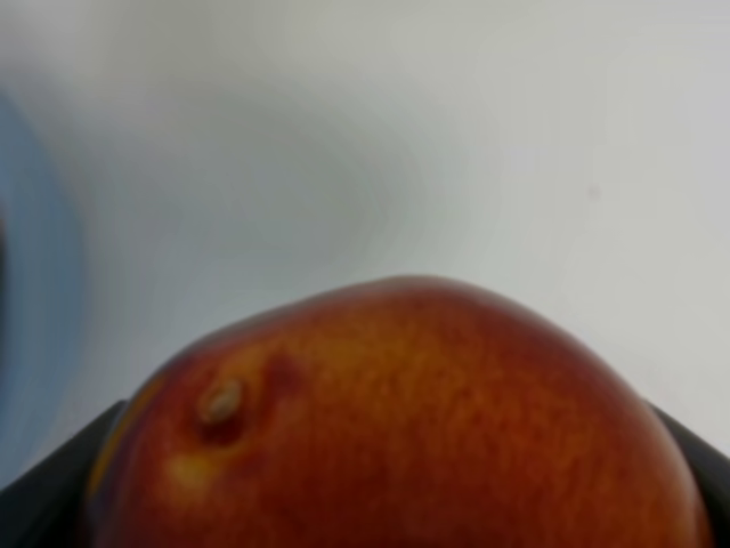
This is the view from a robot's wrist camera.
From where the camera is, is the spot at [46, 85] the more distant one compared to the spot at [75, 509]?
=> yes
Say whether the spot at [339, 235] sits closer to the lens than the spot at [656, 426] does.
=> no
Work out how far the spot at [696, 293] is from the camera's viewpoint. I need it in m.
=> ~0.24 meters
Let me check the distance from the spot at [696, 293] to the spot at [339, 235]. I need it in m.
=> ~0.13 meters
